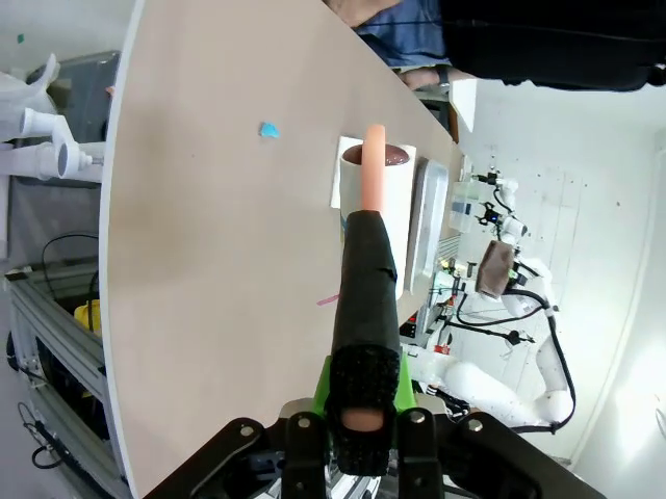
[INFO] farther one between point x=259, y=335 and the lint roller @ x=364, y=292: Point x=259, y=335
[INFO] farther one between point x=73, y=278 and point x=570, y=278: Point x=570, y=278
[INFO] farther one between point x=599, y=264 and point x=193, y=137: Point x=599, y=264
